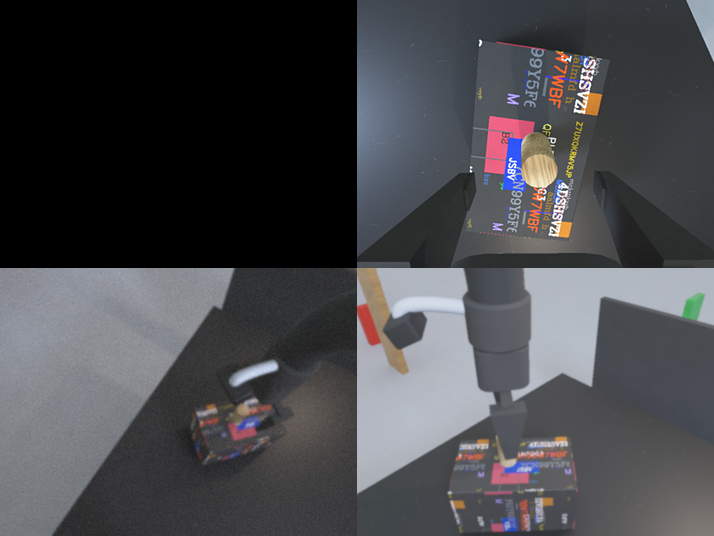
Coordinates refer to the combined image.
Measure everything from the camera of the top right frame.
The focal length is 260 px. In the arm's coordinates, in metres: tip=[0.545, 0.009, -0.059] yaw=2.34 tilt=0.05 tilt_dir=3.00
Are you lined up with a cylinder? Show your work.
Cylinder: pixel (537, 160)
Going straight down, the gripper lands at: (534, 175)
Offset right in the picture ~ 0.003 m
Offset up in the picture ~ 0.011 m
Picture right, in the arm's axes = (cos(yaw), sin(yaw)) = (cos(2.34), sin(2.34)) = (-0.696, 0.718)
Picture up, in the arm's axes = (-sin(yaw), cos(yaw)) = (-0.718, -0.696)
Move = offset right * picture right + offset up * picture up = 0.003 * (-0.696, 0.718) + 0.011 * (-0.718, -0.696) = (-0.010, -0.006) m
Target = tip + move = (0.545, 0.009) + (-0.010, -0.006) = (0.535, 0.003) m
Length of the move = sqrt((-0.010)**2 + (-0.006)**2) = 0.012 m
Lined up (within 0.02 m)? 0.012 < 0.02, so yes
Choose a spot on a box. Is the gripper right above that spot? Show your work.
Box: pixel (520, 110)
Going straight down, the gripper lands at: (534, 175)
Offset right in the picture ~ -0.008 m
Offset up in the picture ~ 0.033 m
Picture right, in the arm's axes = (cos(yaw), sin(yaw)) = (cos(2.34), sin(2.34)) = (-0.696, 0.718)
Picture up, in the arm's axes = (-sin(yaw), cos(yaw)) = (-0.718, -0.696)
Move = offset right * picture right + offset up * picture up = -0.008 * (-0.696, 0.718) + 0.033 * (-0.718, -0.696) = (-0.018, -0.029) m
Target = tip + move = (0.545, 0.009) + (-0.018, -0.029) = (0.527, -0.020) m
Length of the move = sqrt((-0.018)**2 + (-0.029)**2) = 0.034 m
Lined up (within 0.02 m)? 0.034 >= 0.02, so no
